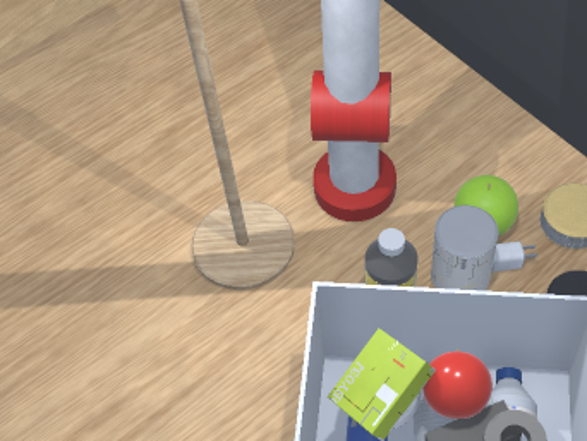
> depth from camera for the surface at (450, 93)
136.2 cm.
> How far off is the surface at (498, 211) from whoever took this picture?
116.0 cm.
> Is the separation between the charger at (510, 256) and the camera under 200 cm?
Yes.
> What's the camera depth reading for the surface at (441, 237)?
109.1 cm.
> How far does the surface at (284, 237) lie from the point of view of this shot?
122.5 cm.
